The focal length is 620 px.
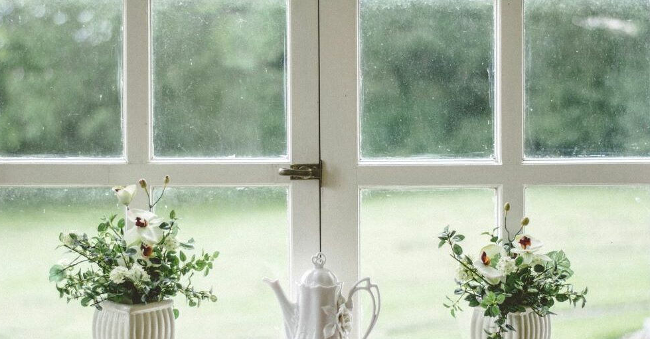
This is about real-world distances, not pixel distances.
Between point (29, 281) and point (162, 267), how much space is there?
0.43 m

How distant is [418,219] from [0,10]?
3.80 feet

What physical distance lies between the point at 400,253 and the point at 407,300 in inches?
4.7

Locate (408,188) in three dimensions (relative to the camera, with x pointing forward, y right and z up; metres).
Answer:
(1.54, 0.21, -0.05)

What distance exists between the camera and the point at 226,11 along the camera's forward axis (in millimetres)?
1546

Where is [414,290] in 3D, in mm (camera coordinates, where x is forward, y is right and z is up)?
(1552, 224, -303)

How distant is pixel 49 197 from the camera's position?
1547 mm

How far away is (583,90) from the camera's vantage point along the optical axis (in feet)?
5.10

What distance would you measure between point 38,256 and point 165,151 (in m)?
0.41

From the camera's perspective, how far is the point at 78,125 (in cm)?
155

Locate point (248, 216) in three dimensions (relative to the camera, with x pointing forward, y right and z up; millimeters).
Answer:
(1548, -190, -116)

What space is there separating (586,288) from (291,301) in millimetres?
708

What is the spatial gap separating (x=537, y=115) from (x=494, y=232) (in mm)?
311

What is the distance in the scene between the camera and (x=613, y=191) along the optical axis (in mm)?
1552

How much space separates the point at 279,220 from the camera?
155cm

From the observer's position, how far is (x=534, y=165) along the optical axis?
5.01 ft

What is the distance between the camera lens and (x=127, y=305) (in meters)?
1.34

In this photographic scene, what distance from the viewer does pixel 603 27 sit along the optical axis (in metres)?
1.56
